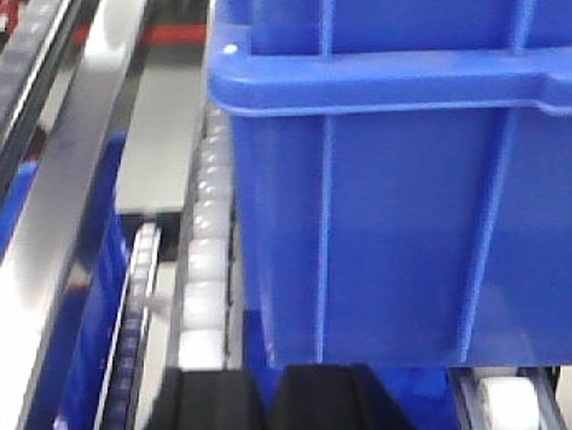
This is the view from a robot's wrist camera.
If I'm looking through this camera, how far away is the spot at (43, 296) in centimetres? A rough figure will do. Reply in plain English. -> Roughly 43 cm from the viewpoint.
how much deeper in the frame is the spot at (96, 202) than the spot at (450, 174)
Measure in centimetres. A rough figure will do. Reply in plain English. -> Depth difference is 19 cm.
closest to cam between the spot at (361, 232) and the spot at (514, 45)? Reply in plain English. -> The closer one is the spot at (514, 45).
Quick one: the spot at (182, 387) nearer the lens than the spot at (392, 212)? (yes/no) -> Yes.
